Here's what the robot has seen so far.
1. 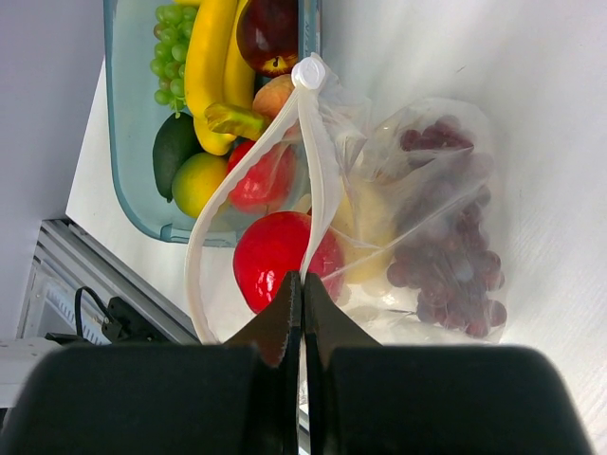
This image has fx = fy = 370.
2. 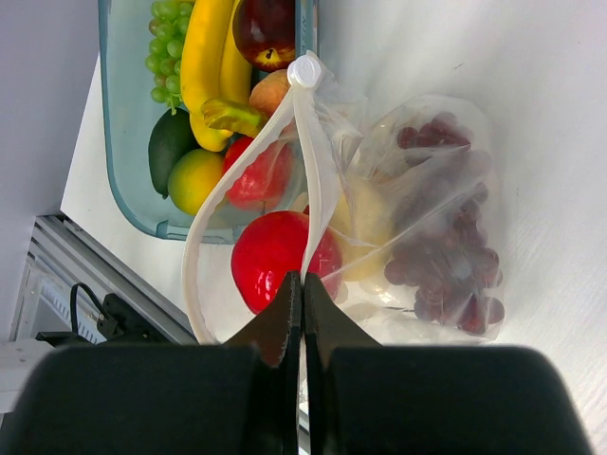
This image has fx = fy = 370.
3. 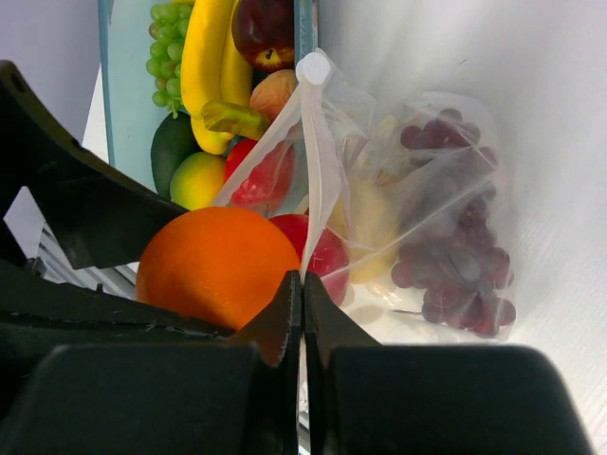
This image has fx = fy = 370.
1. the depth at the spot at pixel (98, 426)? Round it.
roughly 3 centimeters
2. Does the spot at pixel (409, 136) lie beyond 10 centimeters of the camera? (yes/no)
yes
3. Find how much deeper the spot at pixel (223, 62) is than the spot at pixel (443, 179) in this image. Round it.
roughly 6 centimeters
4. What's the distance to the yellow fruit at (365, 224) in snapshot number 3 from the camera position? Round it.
roughly 32 centimeters
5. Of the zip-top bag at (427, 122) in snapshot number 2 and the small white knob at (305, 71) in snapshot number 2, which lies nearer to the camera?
the small white knob
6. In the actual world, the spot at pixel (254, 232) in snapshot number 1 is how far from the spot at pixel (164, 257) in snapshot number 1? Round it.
roughly 31 centimeters
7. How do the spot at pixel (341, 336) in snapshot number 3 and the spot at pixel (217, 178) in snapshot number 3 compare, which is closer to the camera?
the spot at pixel (341, 336) in snapshot number 3
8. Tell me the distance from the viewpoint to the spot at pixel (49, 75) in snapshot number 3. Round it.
roughly 52 centimeters
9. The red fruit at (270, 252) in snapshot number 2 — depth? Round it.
roughly 23 centimeters
